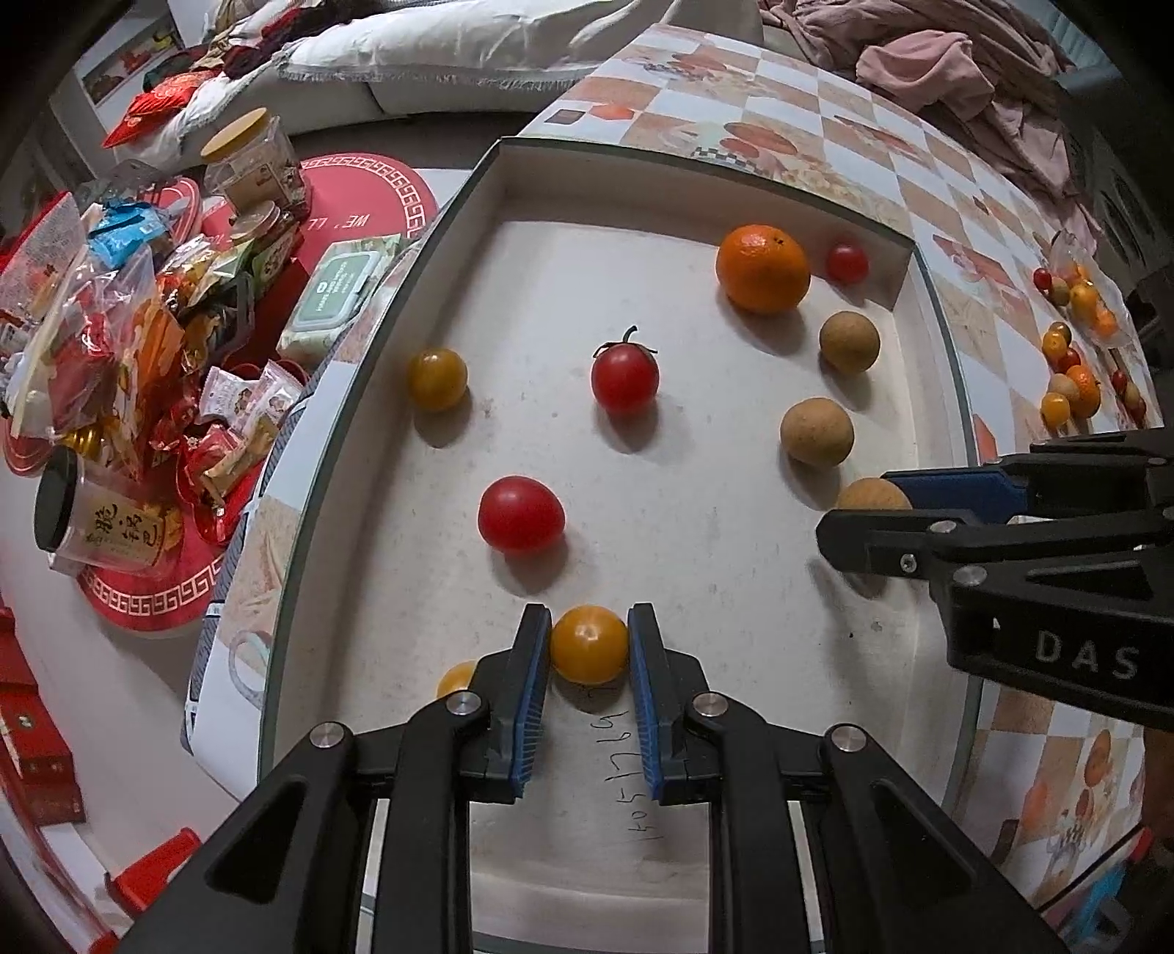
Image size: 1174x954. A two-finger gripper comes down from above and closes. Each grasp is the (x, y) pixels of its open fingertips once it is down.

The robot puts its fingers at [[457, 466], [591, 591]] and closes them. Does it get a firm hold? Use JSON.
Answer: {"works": true}

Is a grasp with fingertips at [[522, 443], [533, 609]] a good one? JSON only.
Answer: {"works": true}

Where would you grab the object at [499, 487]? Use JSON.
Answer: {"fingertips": [[454, 554], [594, 493]]}

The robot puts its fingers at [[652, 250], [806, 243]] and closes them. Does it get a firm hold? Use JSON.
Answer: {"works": false, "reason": "slips"}

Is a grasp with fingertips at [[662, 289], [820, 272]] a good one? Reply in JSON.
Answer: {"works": true}

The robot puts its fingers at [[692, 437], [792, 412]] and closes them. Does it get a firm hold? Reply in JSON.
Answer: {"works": false, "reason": "misses"}

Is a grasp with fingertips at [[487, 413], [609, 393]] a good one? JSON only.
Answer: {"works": false, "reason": "finger_hits_object"}

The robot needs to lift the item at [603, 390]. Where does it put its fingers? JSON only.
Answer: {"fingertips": [[558, 382], [687, 407]]}

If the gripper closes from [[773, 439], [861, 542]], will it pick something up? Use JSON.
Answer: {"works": false, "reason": "finger_hits_object"}

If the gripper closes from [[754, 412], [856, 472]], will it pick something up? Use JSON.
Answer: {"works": true}

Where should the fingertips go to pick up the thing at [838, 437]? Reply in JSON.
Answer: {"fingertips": [[762, 394], [849, 495]]}

